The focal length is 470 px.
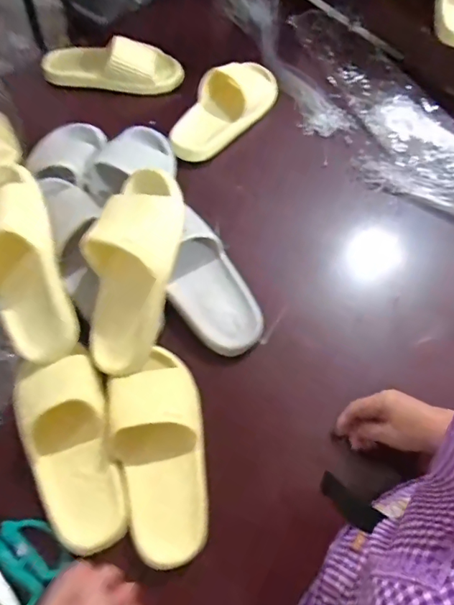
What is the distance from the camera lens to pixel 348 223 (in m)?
0.736

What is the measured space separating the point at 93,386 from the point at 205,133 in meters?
0.464

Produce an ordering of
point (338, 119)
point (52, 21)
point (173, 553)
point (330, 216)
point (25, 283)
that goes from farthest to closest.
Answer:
point (52, 21) > point (338, 119) > point (330, 216) > point (25, 283) > point (173, 553)

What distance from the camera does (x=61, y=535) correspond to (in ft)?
1.628

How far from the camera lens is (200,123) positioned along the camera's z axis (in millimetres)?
806

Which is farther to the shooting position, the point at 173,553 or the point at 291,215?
the point at 291,215

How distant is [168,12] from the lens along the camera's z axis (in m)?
1.003

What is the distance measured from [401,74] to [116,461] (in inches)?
32.10

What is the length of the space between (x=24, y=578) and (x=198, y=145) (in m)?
0.639

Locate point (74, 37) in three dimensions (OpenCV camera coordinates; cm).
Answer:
(-36.0, -62.5, 110.2)

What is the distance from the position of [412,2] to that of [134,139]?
0.559m

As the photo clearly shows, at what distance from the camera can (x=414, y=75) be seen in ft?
2.804

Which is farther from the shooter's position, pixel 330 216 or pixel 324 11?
pixel 324 11

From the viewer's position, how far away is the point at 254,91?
0.801 meters

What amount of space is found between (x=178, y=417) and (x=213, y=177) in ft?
1.273

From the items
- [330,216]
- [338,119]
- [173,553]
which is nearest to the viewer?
[173,553]

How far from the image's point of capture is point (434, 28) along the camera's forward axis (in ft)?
2.717

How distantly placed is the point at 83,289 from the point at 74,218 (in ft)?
0.406

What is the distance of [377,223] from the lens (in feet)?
2.404

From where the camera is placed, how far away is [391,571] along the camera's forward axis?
25.7 cm

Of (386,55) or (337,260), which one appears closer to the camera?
(337,260)

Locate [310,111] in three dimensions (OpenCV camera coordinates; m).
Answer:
(0.149, -0.339, 0.832)

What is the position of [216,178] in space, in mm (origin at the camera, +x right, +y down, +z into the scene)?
(-17, -198, 747)
